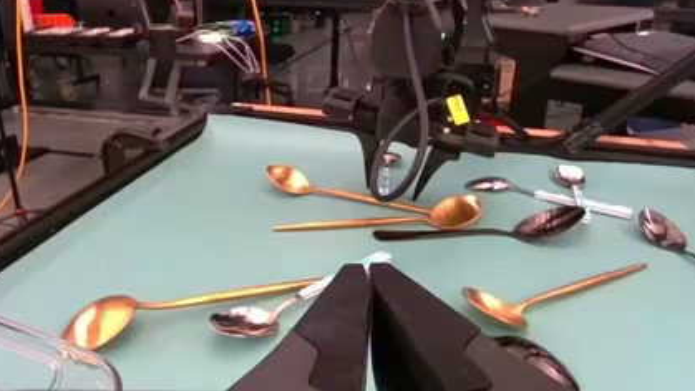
What's the distance from my viewpoint to pixel column 564, row 98? Use centimeters. Reply in plain English.

Close to 105.7 cm.

Is the separation between pixel column 599, row 32 and the camera under 52 cm? True or false?

False.

Pixel column 626, row 259 from pixel column 100, row 237, distance? Use centimeters. Reply in plain English.

Around 47.7 cm.

From where this photo was taken, how far away is pixel column 403, row 111? Use centimeters. Reply in plain English.

That's 48.5 cm.

Find the distance between pixel column 100, row 237 and the camera. Use centimeters. Reply in plain English.

I'd estimate 47.7 cm.

How distant is pixel column 403, row 111 from pixel column 156, row 32? Use centimeters. Reply in plain English.

Straight line: 191.3 cm.

Tell me the distance between the camera and pixel column 156, row 32. Use centimeters. Reply in plain English.

About 211.0 cm from the camera.

Is the separation between pixel column 304, row 179 and the camera under 20 cm? True or false?

False.

